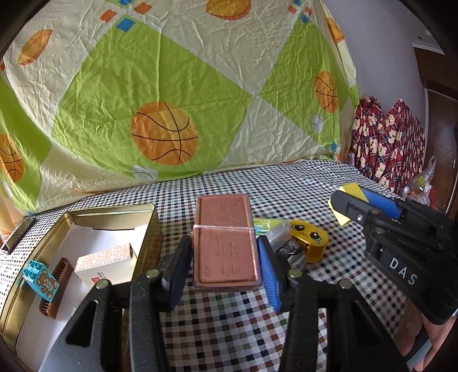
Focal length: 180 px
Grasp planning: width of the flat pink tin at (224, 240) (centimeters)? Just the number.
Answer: 4
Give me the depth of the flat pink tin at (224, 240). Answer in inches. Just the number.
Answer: 4
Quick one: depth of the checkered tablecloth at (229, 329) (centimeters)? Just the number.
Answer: 13
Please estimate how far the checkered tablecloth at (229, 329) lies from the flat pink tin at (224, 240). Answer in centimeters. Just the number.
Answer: 10
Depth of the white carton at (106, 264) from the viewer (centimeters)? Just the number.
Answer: 14
